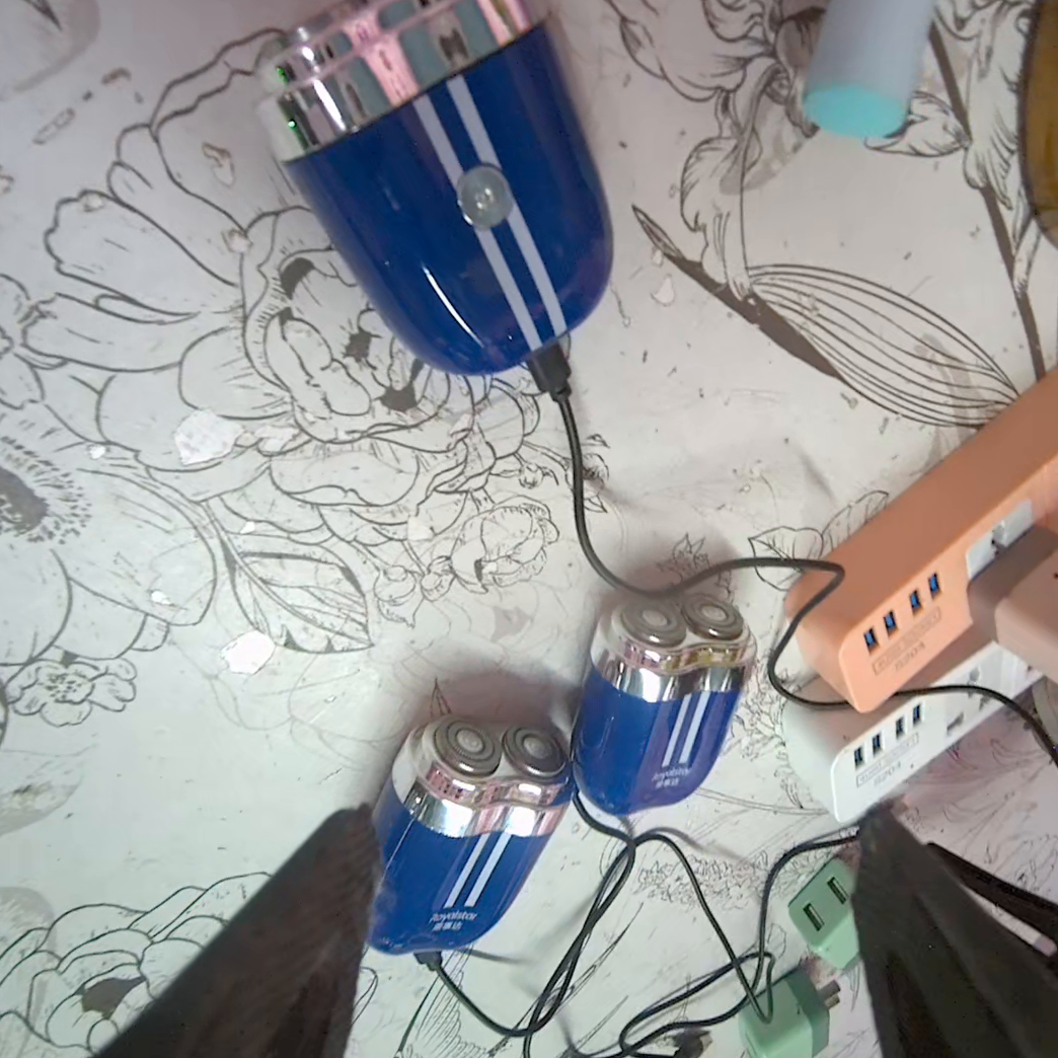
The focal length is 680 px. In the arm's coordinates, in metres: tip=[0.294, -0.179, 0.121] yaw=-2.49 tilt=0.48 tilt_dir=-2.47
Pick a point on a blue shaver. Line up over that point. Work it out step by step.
Blue shaver: at (419, 114)
Where the gripper would land: (428, 493)
Error right in the picture ≈ 0.002 m
Error up in the picture ≈ 0.087 m
Picture right, in the arm's axes = (cos(yaw), sin(yaw)) = (cos(-2.49), sin(-2.49)) = (-0.795, -0.606)
Picture up, in the arm's axes = (-sin(yaw), cos(yaw)) = (0.606, -0.795)
Move = error right * picture right + error up * picture up = 0.002 * (-0.795, -0.606) + 0.087 * (0.606, -0.795) = (0.051, -0.070) m
Goal = tip + move = (0.294, -0.179) + (0.051, -0.070) = (0.345, -0.249) m
Distance to move = sqrt(0.051^2 + (-0.070)^2) = 0.087 m
Lined up to begin with (within 0.02 m)? 0.087 >= 0.02, so no
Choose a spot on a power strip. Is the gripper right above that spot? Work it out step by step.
Power strip: at (1053, 460)
Where the gripper would land: (428, 493)
Error right in the picture ≈ 0.223 m
Error up in the picture ≈ -0.026 m, after correcting for the viewing angle (in raw pixels, the point is above the landing spot)
Picture right, in the arm's axes = (cos(yaw), sin(yaw)) = (cos(-2.49), sin(-2.49)) = (-0.795, -0.606)
Picture up, in the arm's axes = (-sin(yaw), cos(yaw)) = (0.606, -0.795)
Move = error right * picture right + error up * picture up = 0.223 * (-0.795, -0.606) + (-0.026) * (0.606, -0.795) = (-0.193, -0.114) m
Goal = tip + move = (0.294, -0.179) + (-0.193, -0.114) = (0.101, -0.293) m
Distance to move = sqrt((-0.193)^2 + (-0.114)^2) = 0.224 m
Lined up (within 0.02 m)? 0.224 >= 0.02, so no
